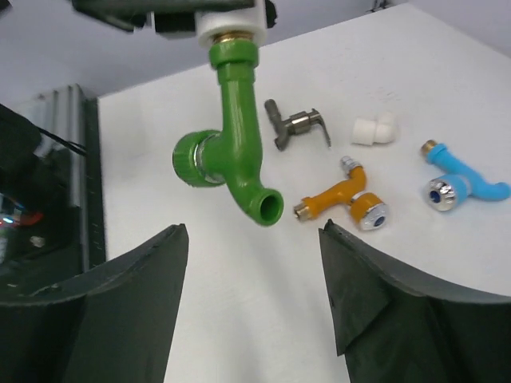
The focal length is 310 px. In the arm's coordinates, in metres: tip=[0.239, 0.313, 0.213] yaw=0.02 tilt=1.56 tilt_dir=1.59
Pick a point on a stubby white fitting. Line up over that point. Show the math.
Stubby white fitting: pixel (211, 24)
Where the gripper would land: (283, 339)
Gap right in the image ≈ -0.011 m
Gap up in the image ≈ 0.078 m
Image right, in the arm's axes = (cos(yaw), sin(yaw)) = (cos(0.02), sin(0.02)) = (1.000, 0.020)
Image up, in the arm's axes = (-sin(yaw), cos(yaw)) = (-0.020, 1.000)
Move = gap right × image right + gap up × image up = -0.011 × (1.000, 0.020) + 0.078 × (-0.020, 1.000) = (-0.013, 0.078) m
Target = tip + move = (0.239, 0.313) + (-0.013, 0.078) = (0.226, 0.391) m
Distance to move = √((-0.013)² + 0.078²) = 0.079 m
Already lined up (within 0.02 m)? 0.079 ≥ 0.02, so no
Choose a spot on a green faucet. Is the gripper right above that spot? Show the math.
Green faucet: pixel (208, 157)
Where the gripper would land: (283, 339)
Gap right in the image ≈ -0.026 m
Gap up in the image ≈ 0.050 m
Image right, in the arm's axes = (cos(yaw), sin(yaw)) = (cos(0.02), sin(0.02)) = (1.000, 0.020)
Image up, in the arm's axes = (-sin(yaw), cos(yaw)) = (-0.020, 1.000)
Move = gap right × image right + gap up × image up = -0.026 × (1.000, 0.020) + 0.050 × (-0.020, 1.000) = (-0.027, 0.049) m
Target = tip + move = (0.239, 0.313) + (-0.027, 0.049) = (0.212, 0.362) m
Distance to move = √((-0.027)² + 0.049²) = 0.056 m
Lined up (within 0.02 m)? 0.056 ≥ 0.02, so no
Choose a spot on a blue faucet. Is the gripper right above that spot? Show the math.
Blue faucet: pixel (448, 191)
Where the gripper would land: (283, 339)
Gap right in the image ≈ 0.191 m
Gap up in the image ≈ 0.137 m
Image right, in the arm's axes = (cos(yaw), sin(yaw)) = (cos(0.02), sin(0.02)) = (1.000, 0.020)
Image up, in the arm's axes = (-sin(yaw), cos(yaw)) = (-0.020, 1.000)
Move = gap right × image right + gap up × image up = 0.191 × (1.000, 0.020) + 0.137 × (-0.020, 1.000) = (0.188, 0.141) m
Target = tip + move = (0.239, 0.313) + (0.188, 0.141) = (0.427, 0.454) m
Distance to move = √(0.188² + 0.141²) = 0.235 m
Lined up (within 0.02 m)? 0.235 ≥ 0.02, so no
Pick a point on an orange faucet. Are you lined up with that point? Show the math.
Orange faucet: pixel (368, 211)
Where the gripper would land: (283, 339)
Gap right in the image ≈ 0.100 m
Gap up in the image ≈ 0.118 m
Image right, in the arm's axes = (cos(yaw), sin(yaw)) = (cos(0.02), sin(0.02)) = (1.000, 0.020)
Image up, in the arm's axes = (-sin(yaw), cos(yaw)) = (-0.020, 1.000)
Move = gap right × image right + gap up × image up = 0.100 × (1.000, 0.020) + 0.118 × (-0.020, 1.000) = (0.098, 0.120) m
Target = tip + move = (0.239, 0.313) + (0.098, 0.120) = (0.337, 0.433) m
Distance to move = √(0.098² + 0.120²) = 0.155 m
Lined up (within 0.02 m)? 0.155 ≥ 0.02, so no
